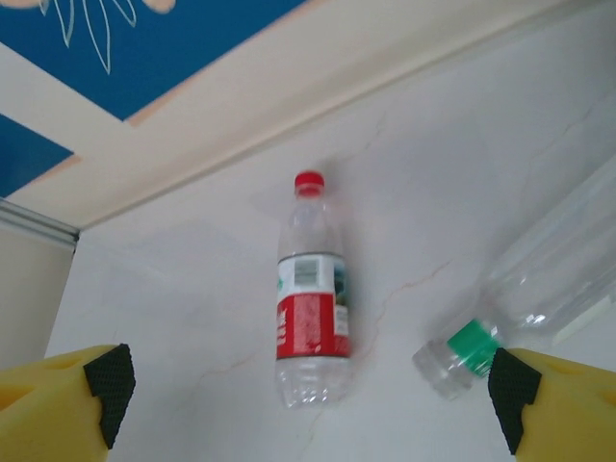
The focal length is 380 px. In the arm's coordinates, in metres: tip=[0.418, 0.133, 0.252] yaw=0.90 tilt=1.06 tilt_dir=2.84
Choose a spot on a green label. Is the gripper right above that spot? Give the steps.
Green label: pixel (474, 344)
Going straight down, the gripper lands at: (488, 409)
Gap right in the image ≈ 0.006 m (measured parallel to the ground, though from here the point appears left of the landing spot)
Gap up in the image ≈ 0.037 m
Image right, in the arm's axes = (cos(yaw), sin(yaw)) = (cos(0.90), sin(0.90)) = (0.622, 0.783)
Image up, in the arm's axes = (-sin(yaw), cos(yaw)) = (-0.783, 0.622)
Move = gap right × image right + gap up × image up = 0.006 × (0.622, 0.783) + 0.037 × (-0.783, 0.622) = (-0.025, 0.028) m
New position = tip + move = (0.418, 0.133) + (-0.025, 0.028) = (0.393, 0.161) m
Distance to move = √((-0.025)² + 0.028²) = 0.038 m
Lined up (within 0.02 m)? 0.038 ≥ 0.02, so no
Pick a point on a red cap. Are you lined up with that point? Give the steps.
Red cap: pixel (309, 178)
Going straight down, the gripper lands at: (488, 409)
Gap right in the image ≈ -0.123 m
Gap up in the image ≈ 0.219 m
Image right, in the arm's axes = (cos(yaw), sin(yaw)) = (cos(0.90), sin(0.90)) = (0.622, 0.783)
Image up, in the arm's axes = (-sin(yaw), cos(yaw)) = (-0.783, 0.622)
Move = gap right × image right + gap up × image up = -0.123 × (0.622, 0.783) + 0.219 × (-0.783, 0.622) = (-0.248, 0.040) m
New position = tip + move = (0.418, 0.133) + (-0.248, 0.040) = (0.170, 0.173) m
Distance to move = √((-0.248)² + 0.040²) = 0.251 m
Lined up (within 0.02 m)? 0.251 ≥ 0.02, so no
